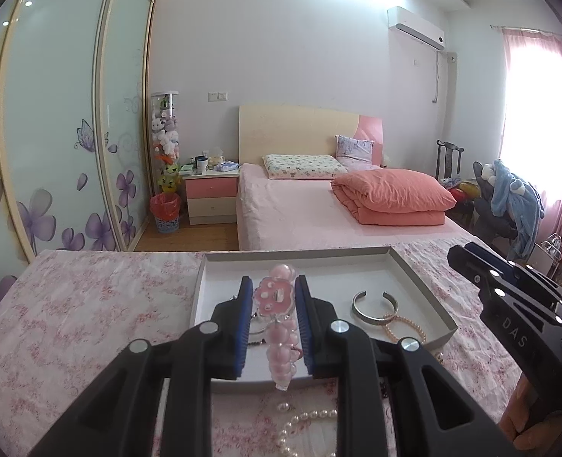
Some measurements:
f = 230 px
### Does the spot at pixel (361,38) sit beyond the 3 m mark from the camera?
no

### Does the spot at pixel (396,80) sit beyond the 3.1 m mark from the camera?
no

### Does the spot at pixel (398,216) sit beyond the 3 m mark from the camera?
no

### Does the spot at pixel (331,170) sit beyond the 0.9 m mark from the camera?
yes

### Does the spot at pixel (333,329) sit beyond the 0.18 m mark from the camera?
no

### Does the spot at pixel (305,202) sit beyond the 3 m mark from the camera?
no

